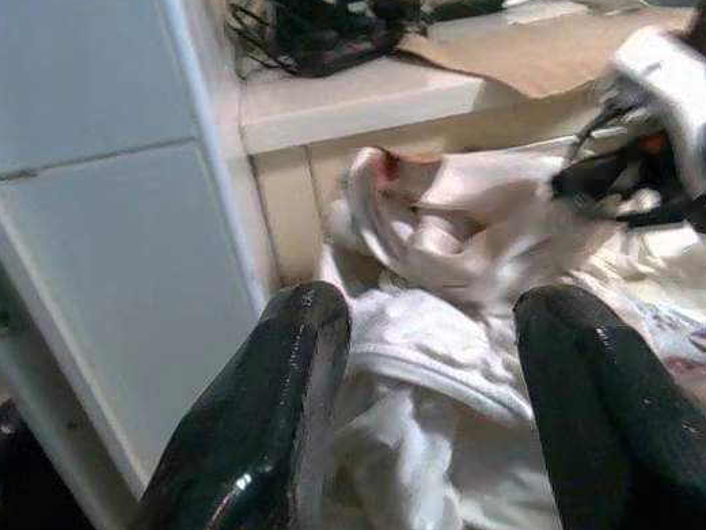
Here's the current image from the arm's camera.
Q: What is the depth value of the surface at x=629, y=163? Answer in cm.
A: approximately 30.5 cm
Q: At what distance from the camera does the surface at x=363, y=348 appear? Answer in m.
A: approximately 0.249 m
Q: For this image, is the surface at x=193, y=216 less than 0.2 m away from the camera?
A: no
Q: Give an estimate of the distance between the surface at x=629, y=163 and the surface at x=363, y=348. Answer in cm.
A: approximately 18.8 cm
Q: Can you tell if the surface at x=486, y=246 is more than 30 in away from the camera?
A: no
